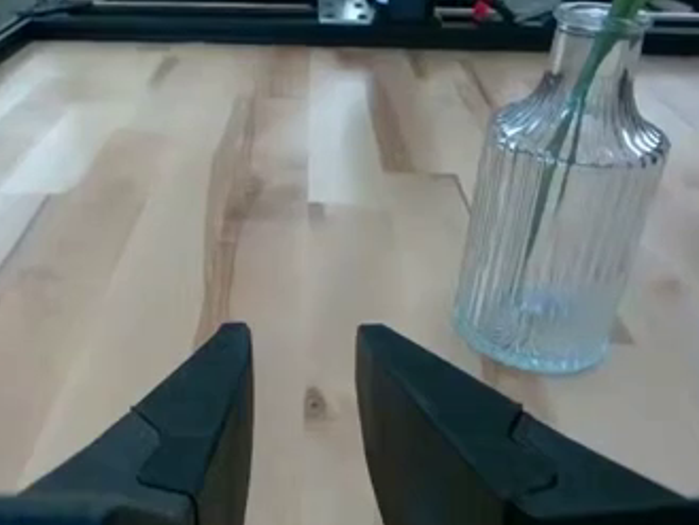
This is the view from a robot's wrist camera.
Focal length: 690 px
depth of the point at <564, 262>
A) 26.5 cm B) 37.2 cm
A) 26.5 cm
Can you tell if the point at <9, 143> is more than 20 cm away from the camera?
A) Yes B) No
A) Yes
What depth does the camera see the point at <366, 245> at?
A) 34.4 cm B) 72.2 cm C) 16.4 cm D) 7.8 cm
A) 34.4 cm
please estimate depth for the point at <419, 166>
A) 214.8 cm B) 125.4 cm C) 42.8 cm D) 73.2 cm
C) 42.8 cm
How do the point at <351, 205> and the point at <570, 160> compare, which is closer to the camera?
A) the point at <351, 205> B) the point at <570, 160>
B) the point at <570, 160>
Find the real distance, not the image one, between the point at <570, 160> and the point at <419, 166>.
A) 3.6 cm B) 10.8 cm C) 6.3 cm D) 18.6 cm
D) 18.6 cm
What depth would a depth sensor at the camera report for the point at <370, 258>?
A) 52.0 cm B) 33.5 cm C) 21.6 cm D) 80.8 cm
B) 33.5 cm
